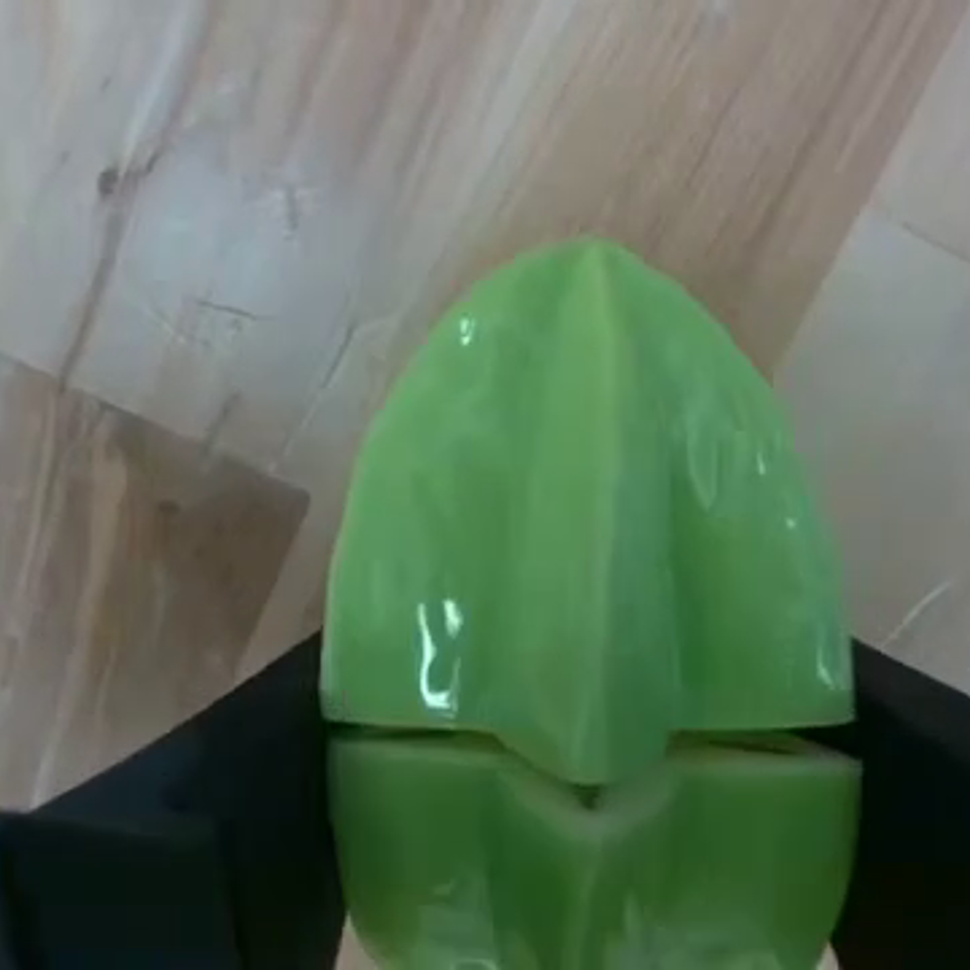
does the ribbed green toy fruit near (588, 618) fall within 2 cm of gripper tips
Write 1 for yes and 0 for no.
0

